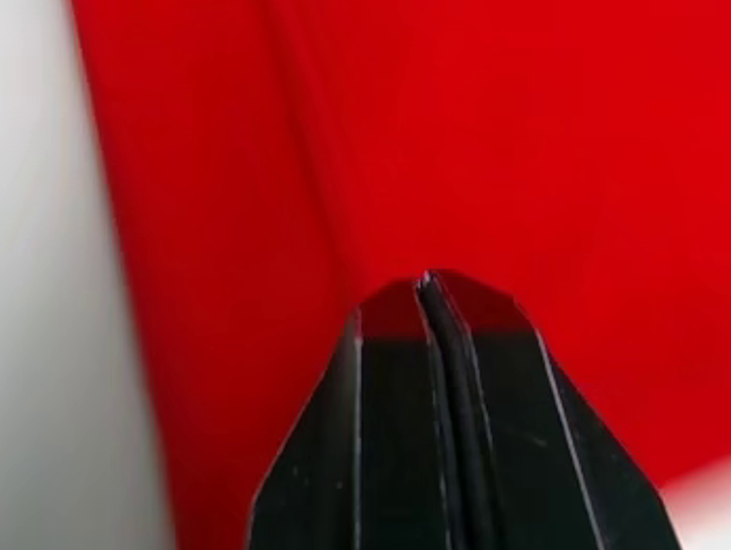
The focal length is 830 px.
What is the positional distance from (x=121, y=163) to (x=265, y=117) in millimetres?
29

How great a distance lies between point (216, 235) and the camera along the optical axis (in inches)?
6.07

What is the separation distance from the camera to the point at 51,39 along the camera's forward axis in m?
0.169

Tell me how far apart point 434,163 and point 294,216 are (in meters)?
0.029

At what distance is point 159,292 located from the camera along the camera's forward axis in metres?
0.150

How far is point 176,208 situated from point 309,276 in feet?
0.093

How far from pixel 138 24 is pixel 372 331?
0.396 feet

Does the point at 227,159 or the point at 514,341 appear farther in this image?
the point at 227,159

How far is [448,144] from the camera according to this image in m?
0.163

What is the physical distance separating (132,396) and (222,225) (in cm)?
3.5

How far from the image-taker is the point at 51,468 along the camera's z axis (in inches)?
5.41

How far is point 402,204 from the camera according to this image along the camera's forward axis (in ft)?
0.517

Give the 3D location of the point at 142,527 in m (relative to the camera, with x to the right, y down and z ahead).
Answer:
(-0.035, 0.040, 0.135)

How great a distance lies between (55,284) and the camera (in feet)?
0.490

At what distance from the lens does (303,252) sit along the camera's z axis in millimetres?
153

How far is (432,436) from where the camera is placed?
0.065m

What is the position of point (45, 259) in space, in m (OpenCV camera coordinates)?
(-0.058, -0.003, 0.151)

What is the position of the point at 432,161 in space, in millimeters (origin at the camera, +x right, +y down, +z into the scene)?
(13, -22, 161)

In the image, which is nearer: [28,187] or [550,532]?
[550,532]

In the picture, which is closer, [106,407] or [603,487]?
[603,487]

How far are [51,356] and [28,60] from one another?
6.3 centimetres
